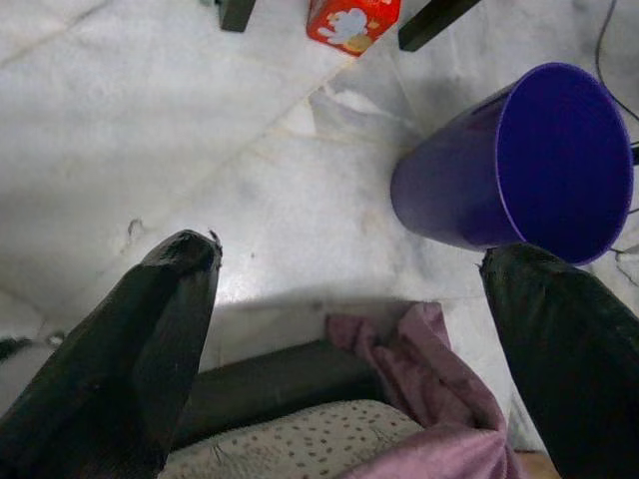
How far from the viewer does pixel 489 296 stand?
10.1 cm

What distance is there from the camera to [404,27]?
28.97 inches

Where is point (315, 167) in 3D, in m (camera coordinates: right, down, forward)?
(-0.009, -0.120, 0.695)

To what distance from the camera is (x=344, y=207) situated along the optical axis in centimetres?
71.6

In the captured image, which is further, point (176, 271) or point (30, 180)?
point (30, 180)

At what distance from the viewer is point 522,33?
88.0 centimetres

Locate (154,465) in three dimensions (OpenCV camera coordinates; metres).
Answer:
(-0.029, 0.040, 0.070)

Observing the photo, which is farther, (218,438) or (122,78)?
(122,78)

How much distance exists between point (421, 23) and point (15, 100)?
636mm

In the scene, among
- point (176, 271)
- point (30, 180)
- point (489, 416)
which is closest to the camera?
point (176, 271)

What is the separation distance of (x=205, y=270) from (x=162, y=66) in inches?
24.31

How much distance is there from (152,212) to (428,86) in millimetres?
566

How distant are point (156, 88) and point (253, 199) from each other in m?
0.219

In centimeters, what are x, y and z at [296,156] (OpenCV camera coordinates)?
(-4.1, -13.7, 68.2)

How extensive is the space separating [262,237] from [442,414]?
376mm

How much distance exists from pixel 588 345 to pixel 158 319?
69 millimetres

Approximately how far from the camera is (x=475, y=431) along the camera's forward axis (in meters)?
0.364

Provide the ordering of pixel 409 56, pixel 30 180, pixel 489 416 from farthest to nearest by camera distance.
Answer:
pixel 409 56 > pixel 30 180 > pixel 489 416

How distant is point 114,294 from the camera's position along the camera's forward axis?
0.067m

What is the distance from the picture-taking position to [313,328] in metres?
0.691

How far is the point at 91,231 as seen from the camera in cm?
56.3

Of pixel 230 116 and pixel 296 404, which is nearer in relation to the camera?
pixel 296 404

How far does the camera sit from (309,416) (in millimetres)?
455
